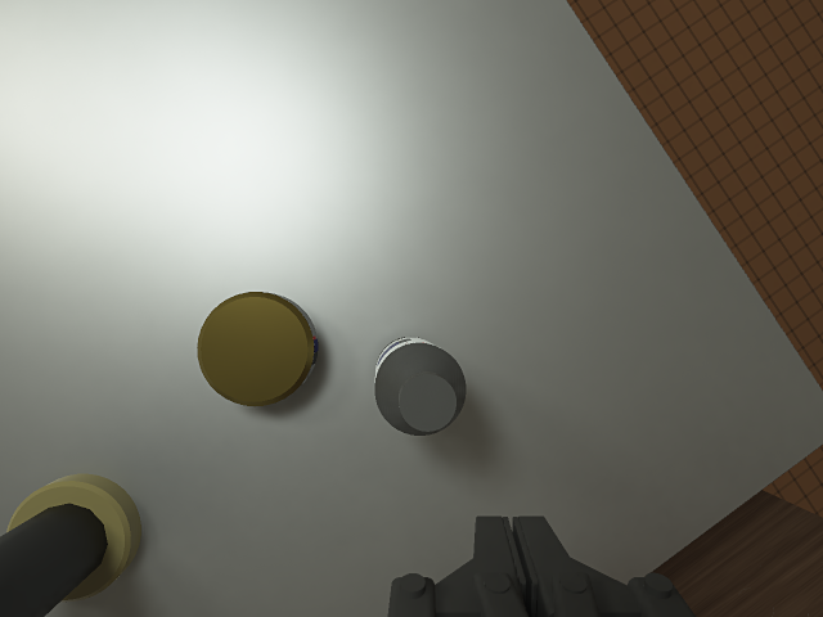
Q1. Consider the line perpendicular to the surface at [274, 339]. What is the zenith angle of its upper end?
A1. 0 deg

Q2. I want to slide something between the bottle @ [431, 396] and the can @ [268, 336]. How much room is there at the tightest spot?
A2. 1.9 inches

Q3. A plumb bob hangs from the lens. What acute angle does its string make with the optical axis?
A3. 4 deg

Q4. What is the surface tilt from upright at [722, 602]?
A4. 0 deg

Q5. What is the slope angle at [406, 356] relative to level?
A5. 63 deg

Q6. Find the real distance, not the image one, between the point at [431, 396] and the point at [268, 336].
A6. 6.3 inches

